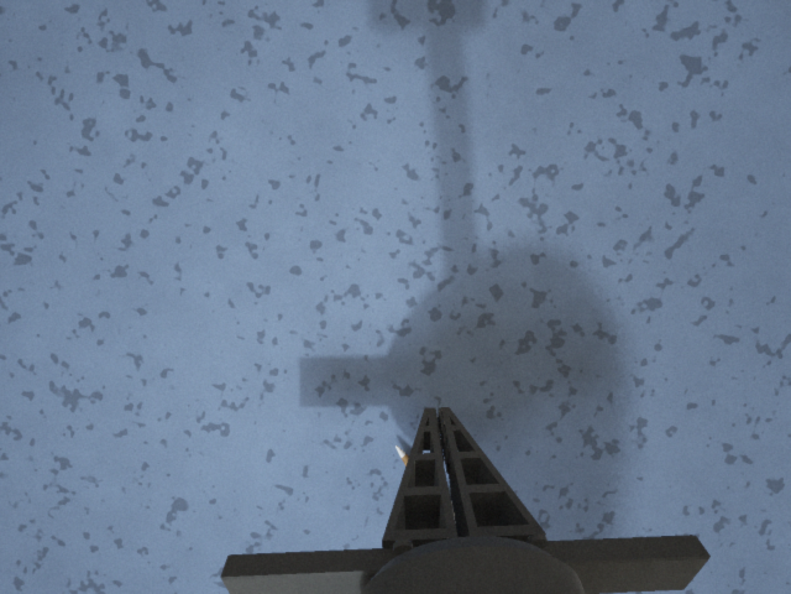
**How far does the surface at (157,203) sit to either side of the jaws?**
121 millimeters left.

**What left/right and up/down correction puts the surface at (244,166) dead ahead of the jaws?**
Approximately 82 millimeters left and 93 millimeters up.

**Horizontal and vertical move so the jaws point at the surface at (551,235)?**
Adjust 52 millimeters right and 66 millimeters up.

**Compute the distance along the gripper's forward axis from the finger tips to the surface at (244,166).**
Still 56 millimeters.

